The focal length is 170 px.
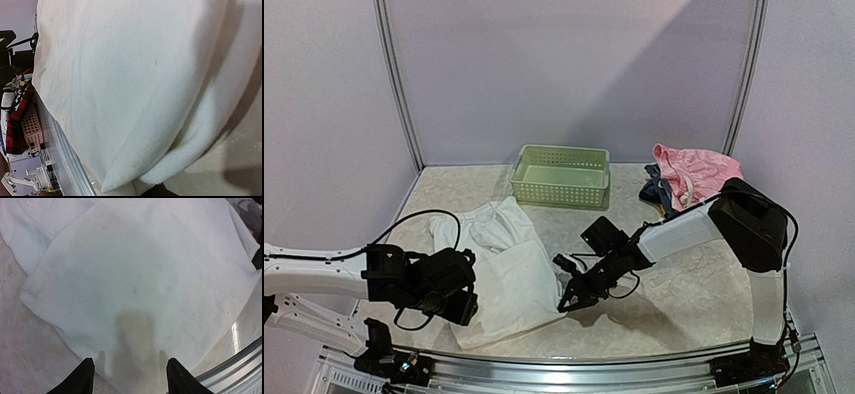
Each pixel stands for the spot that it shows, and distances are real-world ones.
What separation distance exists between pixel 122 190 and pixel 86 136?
0.203 feet

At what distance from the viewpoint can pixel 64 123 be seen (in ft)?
0.503

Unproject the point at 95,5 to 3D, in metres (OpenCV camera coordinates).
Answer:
(-0.024, -0.062, 0.096)

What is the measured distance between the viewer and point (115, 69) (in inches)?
3.43

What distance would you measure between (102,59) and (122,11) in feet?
0.102

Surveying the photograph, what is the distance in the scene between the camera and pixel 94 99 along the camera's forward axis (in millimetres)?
106

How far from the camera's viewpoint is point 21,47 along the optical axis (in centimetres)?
52.8

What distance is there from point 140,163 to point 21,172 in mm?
3893

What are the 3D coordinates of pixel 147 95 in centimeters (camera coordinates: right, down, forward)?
(0.7, -0.1, 7.1)

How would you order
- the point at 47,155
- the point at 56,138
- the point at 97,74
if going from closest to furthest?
the point at 97,74, the point at 56,138, the point at 47,155

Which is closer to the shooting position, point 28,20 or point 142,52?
point 142,52

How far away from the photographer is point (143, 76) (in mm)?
72

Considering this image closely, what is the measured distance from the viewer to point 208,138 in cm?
5.1

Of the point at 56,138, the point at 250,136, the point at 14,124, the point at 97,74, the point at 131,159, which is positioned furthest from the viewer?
the point at 14,124

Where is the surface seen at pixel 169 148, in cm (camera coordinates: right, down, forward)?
(1.5, 2.0, 6.3)

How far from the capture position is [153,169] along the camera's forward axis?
0.066 meters

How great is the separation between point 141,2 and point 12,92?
0.696 m

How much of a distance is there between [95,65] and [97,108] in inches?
1.10

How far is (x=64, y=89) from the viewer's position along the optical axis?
6.10 inches

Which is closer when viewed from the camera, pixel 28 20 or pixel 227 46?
pixel 227 46

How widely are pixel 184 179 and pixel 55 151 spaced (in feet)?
1.341

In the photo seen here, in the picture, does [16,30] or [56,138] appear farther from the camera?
[16,30]

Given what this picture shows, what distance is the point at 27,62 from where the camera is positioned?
0.346 meters
